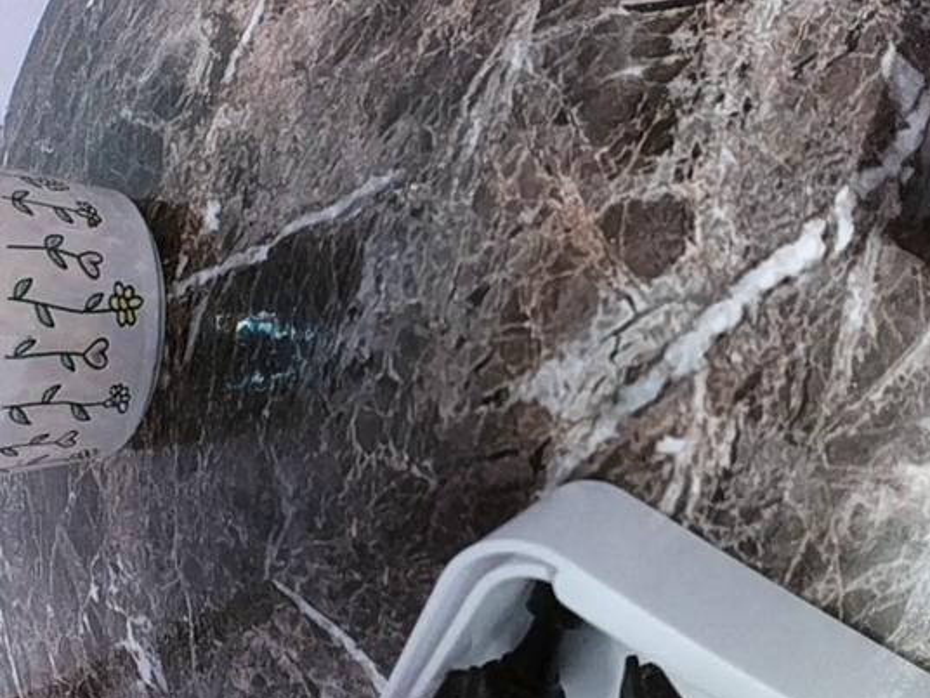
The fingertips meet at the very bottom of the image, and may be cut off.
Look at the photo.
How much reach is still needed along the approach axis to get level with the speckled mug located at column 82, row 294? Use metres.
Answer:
approx. 0.052 m
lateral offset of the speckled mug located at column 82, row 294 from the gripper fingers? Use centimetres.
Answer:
left: 11.7 cm
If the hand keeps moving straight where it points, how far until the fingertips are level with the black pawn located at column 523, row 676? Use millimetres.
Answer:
approx. 8 mm
